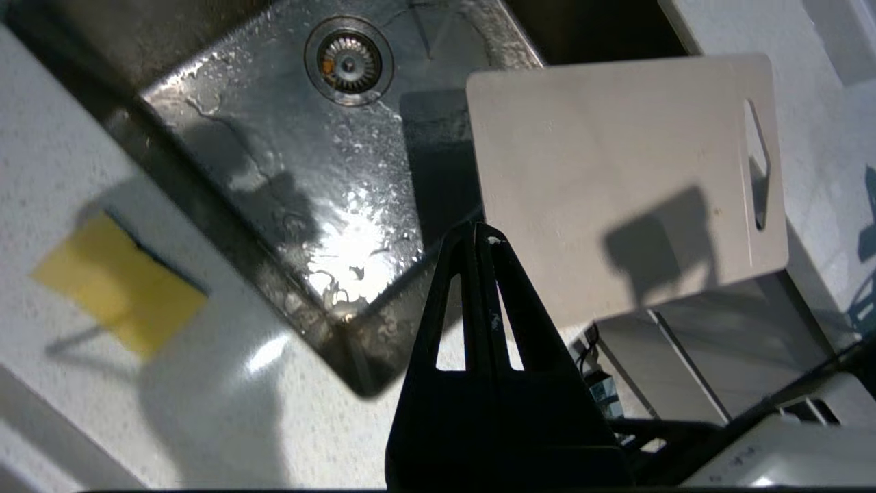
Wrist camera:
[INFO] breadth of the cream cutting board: 10.1 inches.
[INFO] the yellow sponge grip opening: 2.2 inches.
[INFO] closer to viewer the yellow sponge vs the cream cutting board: The yellow sponge.
